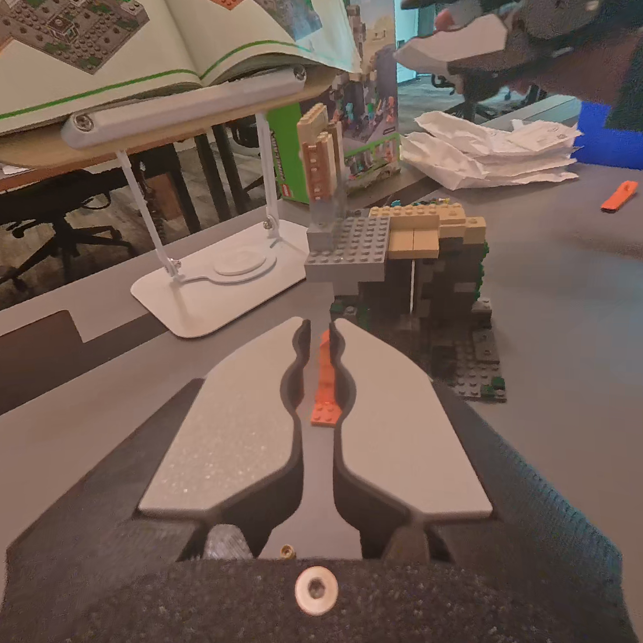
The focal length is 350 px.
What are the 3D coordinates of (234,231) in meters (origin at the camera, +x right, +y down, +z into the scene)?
(-0.125, -0.128, 0.518)

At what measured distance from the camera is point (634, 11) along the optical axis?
0.242 meters

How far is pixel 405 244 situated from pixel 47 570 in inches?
8.60

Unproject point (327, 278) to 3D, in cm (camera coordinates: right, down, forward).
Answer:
(0.4, -2.6, 22.1)

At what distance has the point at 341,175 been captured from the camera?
227 millimetres

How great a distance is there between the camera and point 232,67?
29.7 centimetres

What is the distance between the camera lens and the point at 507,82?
0.960 ft

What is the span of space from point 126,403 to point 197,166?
12.000 feet

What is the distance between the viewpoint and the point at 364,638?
42 mm

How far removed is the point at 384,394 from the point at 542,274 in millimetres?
326

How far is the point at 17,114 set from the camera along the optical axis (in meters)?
0.240

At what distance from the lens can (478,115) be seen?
11.744 ft

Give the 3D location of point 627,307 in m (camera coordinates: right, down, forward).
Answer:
(0.252, -0.011, 0.291)

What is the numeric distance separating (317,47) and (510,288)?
0.925 feet

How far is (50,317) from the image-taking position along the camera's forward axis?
39.2 centimetres

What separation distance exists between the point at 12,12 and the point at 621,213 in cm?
57.2

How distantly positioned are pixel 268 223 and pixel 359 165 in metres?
0.196

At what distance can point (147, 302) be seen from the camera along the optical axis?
1.267 ft
